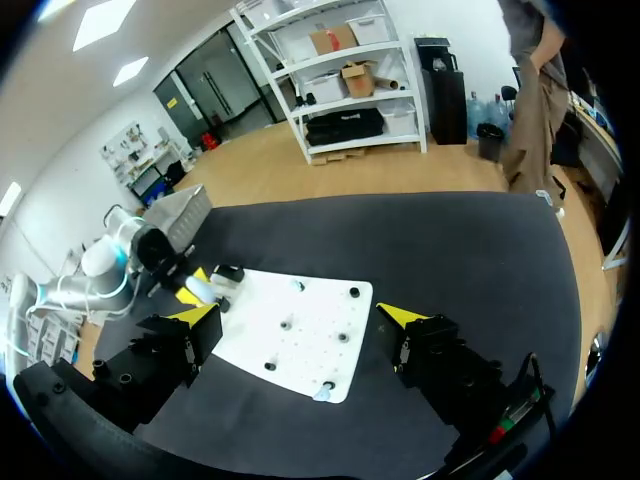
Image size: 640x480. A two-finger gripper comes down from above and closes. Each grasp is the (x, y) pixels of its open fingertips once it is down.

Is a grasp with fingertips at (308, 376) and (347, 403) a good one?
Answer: Yes

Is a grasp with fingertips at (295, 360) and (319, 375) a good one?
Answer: No

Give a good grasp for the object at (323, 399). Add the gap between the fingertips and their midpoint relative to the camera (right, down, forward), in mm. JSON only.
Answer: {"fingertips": [[314, 405], [334, 376]], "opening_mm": 44, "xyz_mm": [20, 178, 191]}

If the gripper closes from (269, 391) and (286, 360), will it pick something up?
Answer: No

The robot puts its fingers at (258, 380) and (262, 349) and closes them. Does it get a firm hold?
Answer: No

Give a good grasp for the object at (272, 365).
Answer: [[267, 378], [272, 355]]

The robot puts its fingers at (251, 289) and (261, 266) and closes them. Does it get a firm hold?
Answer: No

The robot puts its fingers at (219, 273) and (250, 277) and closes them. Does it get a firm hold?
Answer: Yes

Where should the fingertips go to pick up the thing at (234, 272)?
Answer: [[230, 262], [236, 292]]

